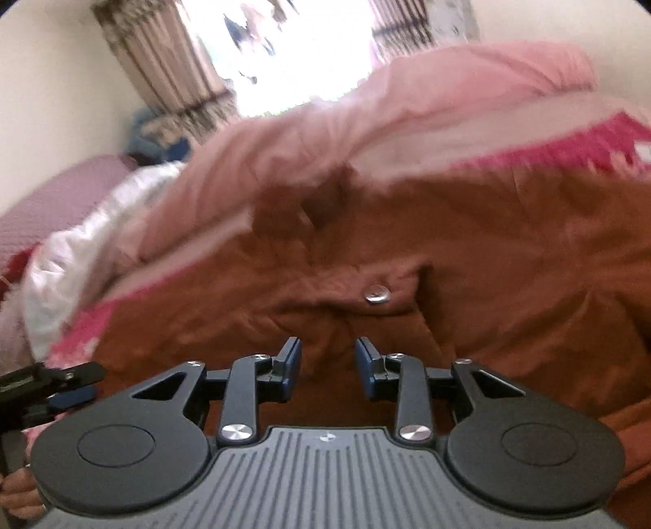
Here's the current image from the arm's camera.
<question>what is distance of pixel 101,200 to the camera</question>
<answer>1261 millimeters</answer>
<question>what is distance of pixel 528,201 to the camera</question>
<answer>198 millimeters</answer>
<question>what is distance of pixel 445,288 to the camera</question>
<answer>190 millimeters</answer>
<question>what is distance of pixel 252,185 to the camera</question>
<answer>612 millimeters</answer>
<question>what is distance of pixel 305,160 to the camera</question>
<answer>596 millimeters</answer>
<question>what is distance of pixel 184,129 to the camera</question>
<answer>1844 millimeters</answer>
